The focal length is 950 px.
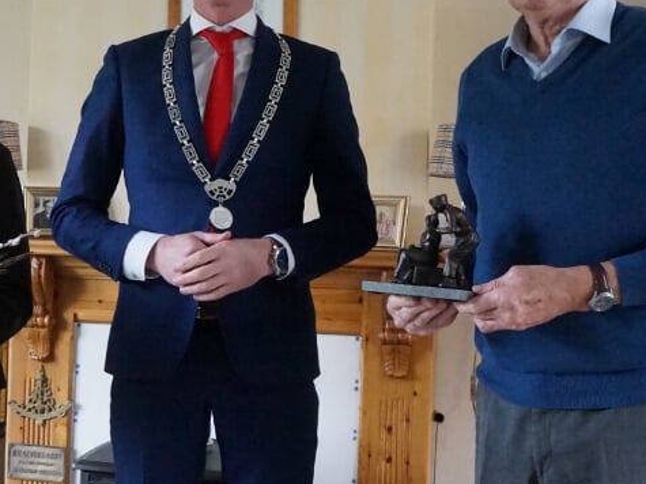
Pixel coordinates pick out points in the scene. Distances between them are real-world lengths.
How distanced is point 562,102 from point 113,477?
168cm

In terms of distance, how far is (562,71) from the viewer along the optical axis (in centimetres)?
139

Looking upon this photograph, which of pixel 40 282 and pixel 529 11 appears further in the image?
pixel 40 282

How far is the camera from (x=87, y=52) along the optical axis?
301 centimetres

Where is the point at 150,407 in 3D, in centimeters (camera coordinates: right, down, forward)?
(-27, 25, 146)

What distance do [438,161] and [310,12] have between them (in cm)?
63

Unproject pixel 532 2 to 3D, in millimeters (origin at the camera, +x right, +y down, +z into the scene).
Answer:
(305, -351, 1399)

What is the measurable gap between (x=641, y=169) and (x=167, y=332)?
72 centimetres

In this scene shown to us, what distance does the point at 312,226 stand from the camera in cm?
150

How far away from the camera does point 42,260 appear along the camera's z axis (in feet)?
9.36

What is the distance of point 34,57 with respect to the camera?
9.92 ft

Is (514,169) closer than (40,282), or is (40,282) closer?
(514,169)

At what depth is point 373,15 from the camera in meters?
2.93

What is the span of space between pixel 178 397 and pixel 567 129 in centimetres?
70

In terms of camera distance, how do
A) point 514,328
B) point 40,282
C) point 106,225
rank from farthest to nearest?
point 40,282
point 106,225
point 514,328

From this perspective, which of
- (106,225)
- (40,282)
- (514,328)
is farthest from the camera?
(40,282)

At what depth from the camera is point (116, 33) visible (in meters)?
3.00

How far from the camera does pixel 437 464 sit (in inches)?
132

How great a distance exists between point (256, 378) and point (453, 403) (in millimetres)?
1971

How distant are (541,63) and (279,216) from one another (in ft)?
1.52

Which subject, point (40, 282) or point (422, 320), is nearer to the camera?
point (422, 320)

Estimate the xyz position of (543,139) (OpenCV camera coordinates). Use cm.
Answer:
(31, -15, 137)

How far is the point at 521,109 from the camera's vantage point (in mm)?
1404
